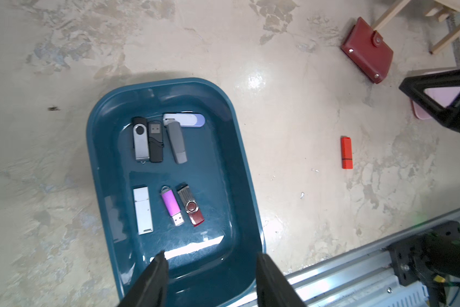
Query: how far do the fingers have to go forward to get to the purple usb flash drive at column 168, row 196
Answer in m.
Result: 0.140 m
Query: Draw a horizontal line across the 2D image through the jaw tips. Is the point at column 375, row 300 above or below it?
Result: Below
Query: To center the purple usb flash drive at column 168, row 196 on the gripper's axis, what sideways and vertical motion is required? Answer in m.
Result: 0.063 m to the left, 0.066 m down
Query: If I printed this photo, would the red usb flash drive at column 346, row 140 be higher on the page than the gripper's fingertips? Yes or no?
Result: Yes
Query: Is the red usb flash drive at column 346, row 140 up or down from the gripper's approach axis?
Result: Down
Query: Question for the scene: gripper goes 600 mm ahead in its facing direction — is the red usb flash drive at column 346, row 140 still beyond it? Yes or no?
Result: No
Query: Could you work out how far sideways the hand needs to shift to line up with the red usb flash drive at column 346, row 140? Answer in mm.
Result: 243 mm to the right
